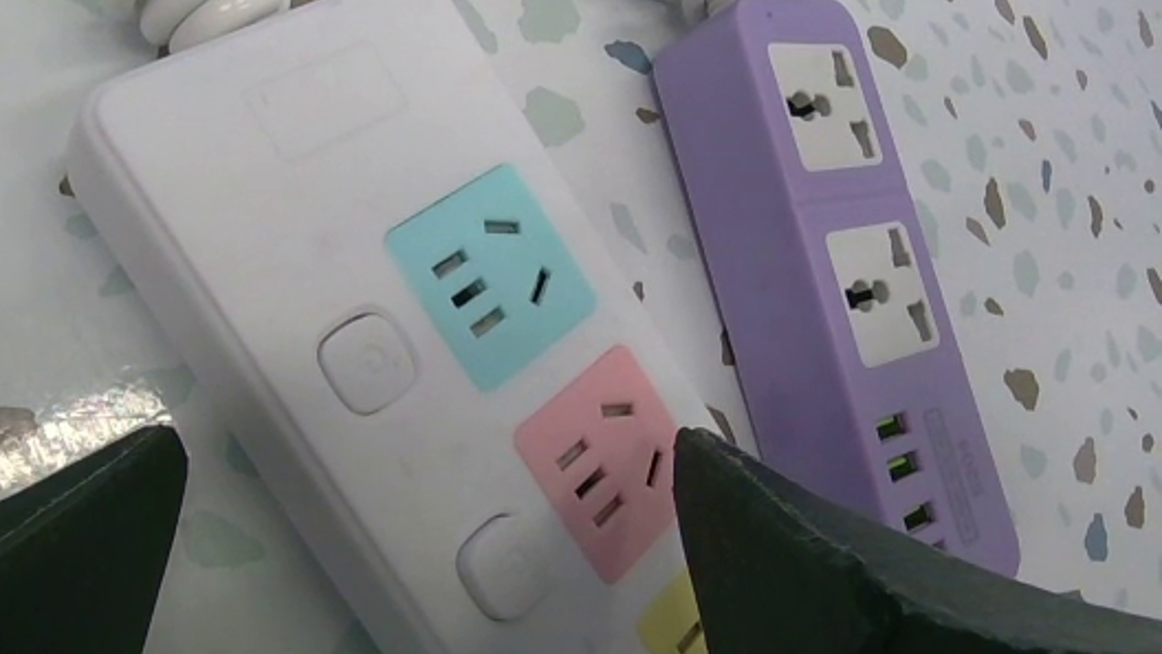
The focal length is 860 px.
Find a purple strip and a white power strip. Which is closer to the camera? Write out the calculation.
Purple strip: pixel (854, 232), depth ≈ 21.2 cm
White power strip: pixel (260, 254), depth ≈ 13.6 cm
Compare the depths: 13.6 < 21.2
Answer: white power strip
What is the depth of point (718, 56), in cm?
21.5
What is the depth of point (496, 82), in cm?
16.5
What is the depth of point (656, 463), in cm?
16.2
